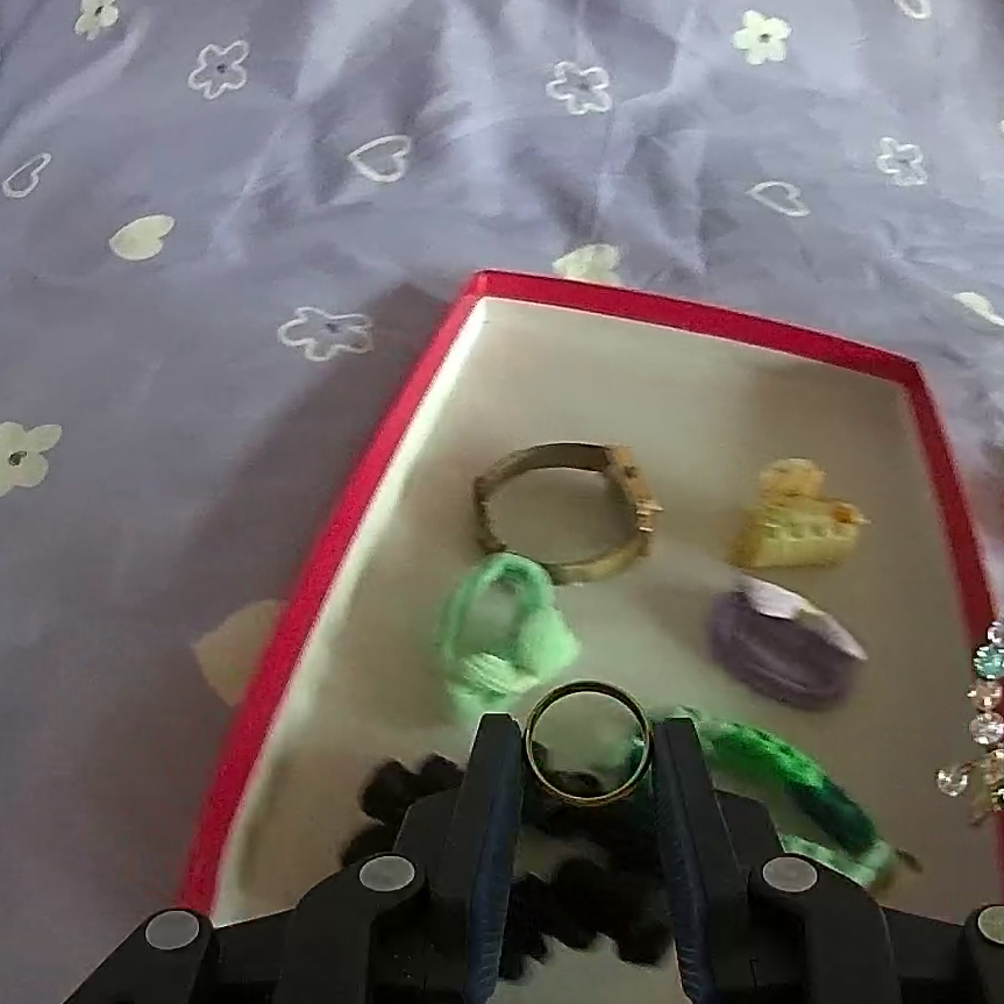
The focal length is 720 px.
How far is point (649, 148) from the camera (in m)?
0.400
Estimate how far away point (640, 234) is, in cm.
37.2
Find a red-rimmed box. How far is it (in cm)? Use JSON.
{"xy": [951, 479], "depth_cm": 25.6}
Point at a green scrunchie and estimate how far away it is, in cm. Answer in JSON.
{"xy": [503, 642], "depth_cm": 20.4}
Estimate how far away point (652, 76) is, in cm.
39.9
